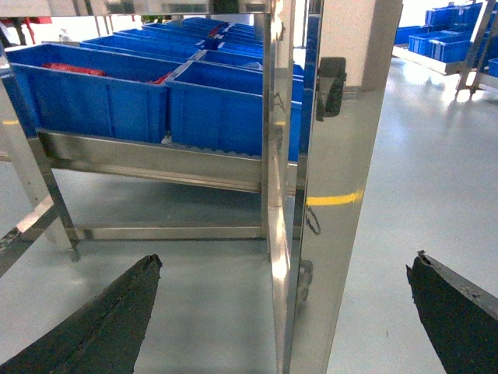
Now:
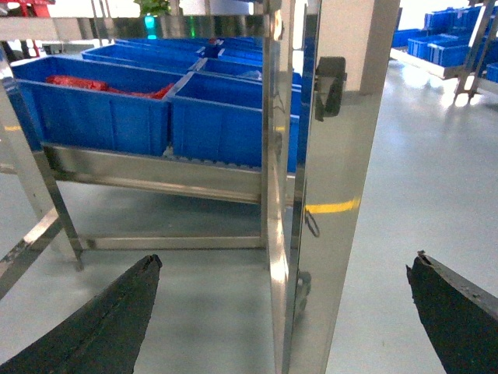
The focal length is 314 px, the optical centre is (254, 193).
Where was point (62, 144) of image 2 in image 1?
[58, 130]
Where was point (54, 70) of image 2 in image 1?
[50, 57]
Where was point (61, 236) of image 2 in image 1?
[56, 225]
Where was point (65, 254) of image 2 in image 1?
[60, 243]
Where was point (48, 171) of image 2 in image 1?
[44, 158]
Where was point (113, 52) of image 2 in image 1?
[111, 42]
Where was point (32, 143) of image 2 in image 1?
[26, 129]
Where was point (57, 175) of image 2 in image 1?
[53, 163]
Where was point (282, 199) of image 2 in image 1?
[283, 189]
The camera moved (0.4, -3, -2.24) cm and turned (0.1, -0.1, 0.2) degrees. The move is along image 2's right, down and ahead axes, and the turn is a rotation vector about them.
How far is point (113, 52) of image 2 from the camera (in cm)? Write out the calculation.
Match in image 1: (111, 42)
Lens distortion: small
With the camera's turn undone = (111, 42) rotated by (-0.1, 0.1, -0.2) degrees = (111, 43)
Shift in y = 43 - 52 = -9 px, too small to triangulate
Depth: about 141.2 cm
